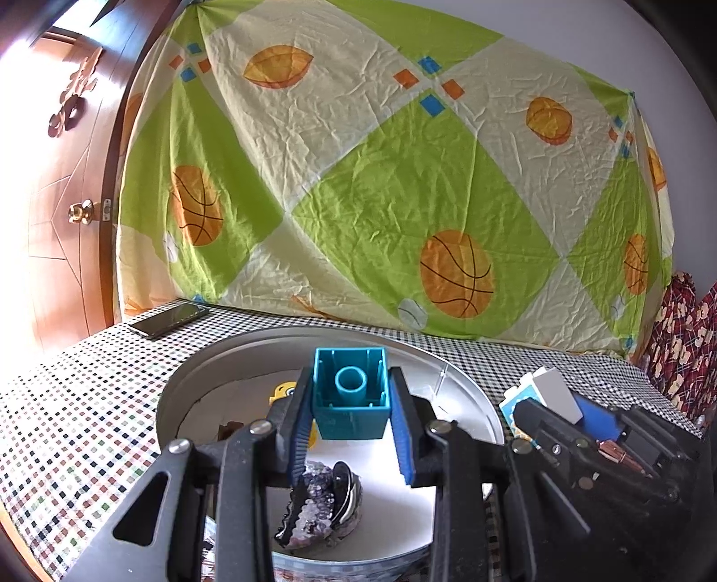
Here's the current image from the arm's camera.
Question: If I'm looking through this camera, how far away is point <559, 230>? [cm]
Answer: 42.3 cm

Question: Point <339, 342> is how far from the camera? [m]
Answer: 0.326 m

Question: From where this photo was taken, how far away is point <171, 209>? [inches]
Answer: 17.9 in

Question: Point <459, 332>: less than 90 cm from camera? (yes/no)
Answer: yes

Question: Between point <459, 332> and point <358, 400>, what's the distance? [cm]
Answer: 45.7 cm

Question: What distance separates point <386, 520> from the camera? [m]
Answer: 0.148 m

